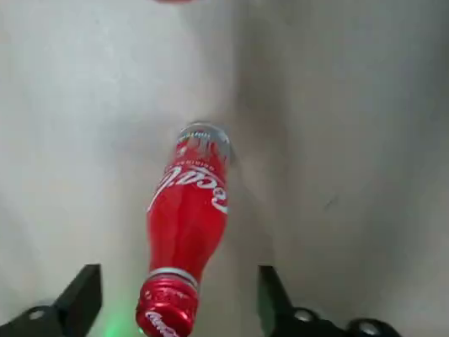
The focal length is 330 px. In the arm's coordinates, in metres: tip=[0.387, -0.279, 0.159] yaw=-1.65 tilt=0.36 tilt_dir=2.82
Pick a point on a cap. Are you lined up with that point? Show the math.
Cap: at (168, 303)
Spot straight below the gripper: (181, 275)
Gap right in the image ≈ -0.005 m
Gap up in the image ≈ -0.002 m
Image right, in the arm's axes = (cos(yaw), sin(yaw)) = (cos(-1.65), sin(-1.65)) = (-0.079, -0.997)
Image up, in the arm's axes = (-sin(yaw), cos(yaw)) = (0.997, -0.079)
Move = gap right × image right + gap up × image up = -0.005 × (-0.079, -0.997) + (-0.002) × (0.997, -0.079) = (-0.002, 0.005) m
Goal = tip + move = (0.387, -0.279) + (-0.002, 0.005) = (0.385, -0.274) m
Length of the move = √((-0.002)² + 0.005²) = 0.005 m
Lined up (within 0.02 m)? 0.005 < 0.02, so yes
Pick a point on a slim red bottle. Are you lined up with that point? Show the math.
Slim red bottle: at (186, 215)
Spot straight below the gripper: (181, 275)
Gap right in the image ≈ -0.004 m
Gap up in the image ≈ 0.007 m
Image right, in the arm's axes = (cos(yaw), sin(yaw)) = (cos(-1.65), sin(-1.65)) = (-0.079, -0.997)
Image up, in the arm's axes = (-sin(yaw), cos(yaw)) = (0.997, -0.079)
Move = gap right × image right + gap up × image up = -0.004 × (-0.079, -0.997) + 0.007 × (0.997, -0.079) = (0.007, 0.003) m
Goal = tip + move = (0.387, -0.279) + (0.007, 0.003) = (0.394, -0.276) m
Length of the move = √(0.007² + 0.003²) = 0.008 m
Lined up (within 0.02 m)? 0.008 < 0.02, so yes
